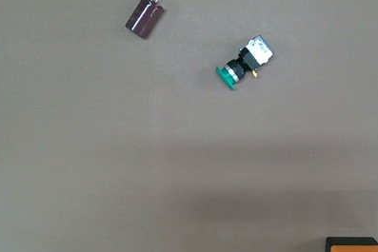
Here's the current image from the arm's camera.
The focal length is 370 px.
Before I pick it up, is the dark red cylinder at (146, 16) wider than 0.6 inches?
yep
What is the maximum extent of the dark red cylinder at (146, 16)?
2.1 inches
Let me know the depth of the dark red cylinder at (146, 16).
19.6 inches
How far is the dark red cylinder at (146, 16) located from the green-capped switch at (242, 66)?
5.8 inches
